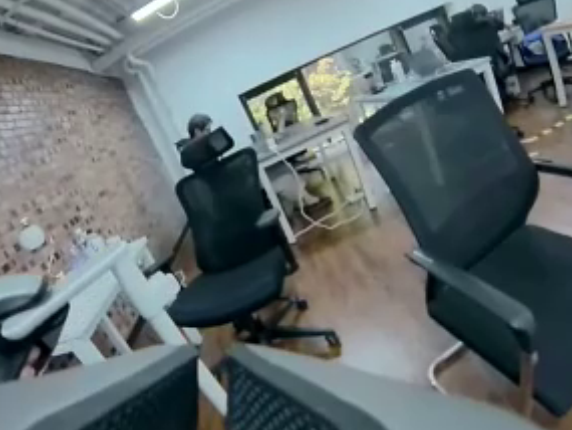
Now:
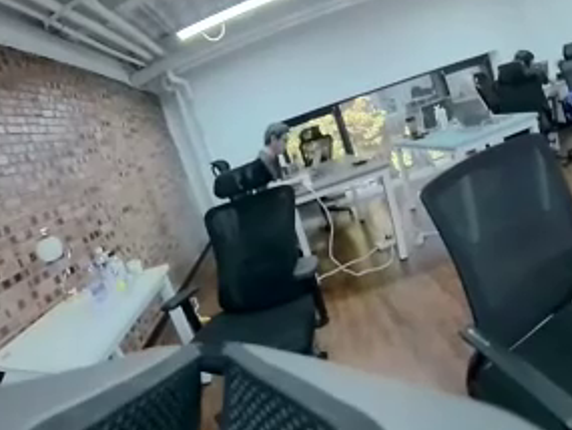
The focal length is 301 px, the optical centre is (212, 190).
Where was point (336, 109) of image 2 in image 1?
[298, 74]
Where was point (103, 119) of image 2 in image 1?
[69, 109]
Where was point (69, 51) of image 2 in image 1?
[26, 45]
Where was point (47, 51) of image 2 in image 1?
[5, 48]
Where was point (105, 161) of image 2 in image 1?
[76, 149]
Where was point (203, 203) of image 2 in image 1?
[176, 178]
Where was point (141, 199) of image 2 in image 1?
[116, 182]
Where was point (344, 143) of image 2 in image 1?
[310, 106]
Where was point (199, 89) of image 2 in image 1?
[161, 68]
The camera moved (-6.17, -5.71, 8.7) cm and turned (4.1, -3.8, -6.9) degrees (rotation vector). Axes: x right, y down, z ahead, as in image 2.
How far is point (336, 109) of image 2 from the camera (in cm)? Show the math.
Same point in image 1: (298, 74)
Lens distortion: too large to triangulate
Estimated depth ≈ 395.4 cm
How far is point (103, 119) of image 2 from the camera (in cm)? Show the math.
Same point in image 1: (69, 109)
Lens distortion: too large to triangulate
Estimated depth ≈ 266.8 cm
